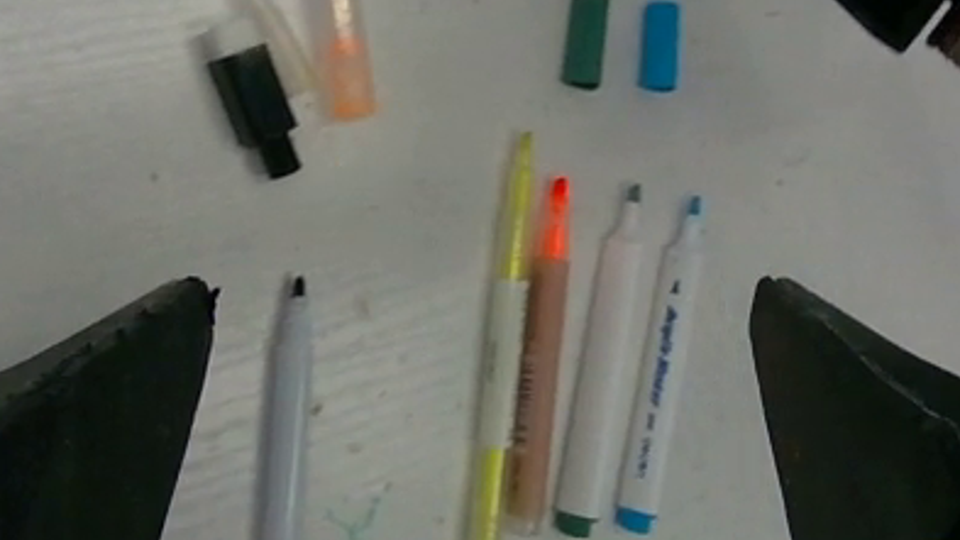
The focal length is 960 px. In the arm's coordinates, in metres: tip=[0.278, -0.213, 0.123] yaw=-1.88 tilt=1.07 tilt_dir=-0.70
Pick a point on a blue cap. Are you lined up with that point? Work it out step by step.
Blue cap: pixel (663, 15)
Going straight down, the gripper lands at: (244, 270)
Error right in the image ≈ 0.141 m
Error up in the image ≈ 0.085 m
Image right, in the arm's axes = (cos(yaw), sin(yaw)) = (cos(-1.88), sin(-1.88)) = (-0.304, -0.953)
Image up, in the arm's axes = (-sin(yaw), cos(yaw)) = (0.953, -0.304)
Move = error right × image right + error up × image up = 0.141 × (-0.304, -0.953) + 0.085 × (0.953, -0.304) = (0.038, -0.160) m
Target = tip + move = (0.278, -0.213) + (0.038, -0.160) = (0.316, -0.373) m
Length of the move = √(0.038² + (-0.160)²) = 0.164 m
Lined up (within 0.02 m)? 0.164 ≥ 0.02, so no
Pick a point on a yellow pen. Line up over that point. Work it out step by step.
Yellow pen: pixel (511, 260)
Going straight down, the gripper lands at: (244, 270)
Error right in the image ≈ 0.078 m
Error up in the image ≈ 0.002 m
Image right, in the arm's axes = (cos(yaw), sin(yaw)) = (cos(-1.88), sin(-1.88)) = (-0.304, -0.953)
Image up, in the arm's axes = (-sin(yaw), cos(yaw)) = (0.953, -0.304)
Move = error right × image right + error up × image up = 0.078 × (-0.304, -0.953) + 0.002 × (0.953, -0.304) = (-0.022, -0.075) m
Target = tip + move = (0.278, -0.213) + (-0.022, -0.075) = (0.256, -0.288) m
Length of the move = √((-0.022)² + (-0.075)²) = 0.078 m
Lined up before moving (within 0.02 m)? 0.078 ≥ 0.02, so no
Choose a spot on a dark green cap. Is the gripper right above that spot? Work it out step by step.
Dark green cap: pixel (587, 10)
Going straight down, the gripper lands at: (244, 270)
Error right in the image ≈ 0.106 m
Error up in the image ≈ 0.081 m
Image right, in the arm's axes = (cos(yaw), sin(yaw)) = (cos(-1.88), sin(-1.88)) = (-0.304, -0.953)
Image up, in the arm's axes = (-sin(yaw), cos(yaw)) = (0.953, -0.304)
Move = error right × image right + error up × image up = 0.106 × (-0.304, -0.953) + 0.081 × (0.953, -0.304) = (0.045, -0.126) m
Target = tip + move = (0.278, -0.213) + (0.045, -0.126) = (0.323, -0.339) m
Length of the move = √(0.045² + (-0.126)²) = 0.134 m
Lined up (within 0.02 m)? 0.134 ≥ 0.02, so no
